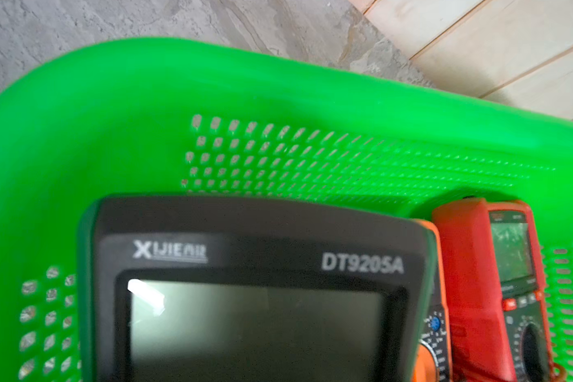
[request] After a top-bottom mirror of this image, would the part of the green basket at (135, 115) sit in the left or right half?
[reply] left
[request] If every pixel's x were replaced by width minus x, which side would the red multimeter at (494, 276) land on, left or right?
[reply] left
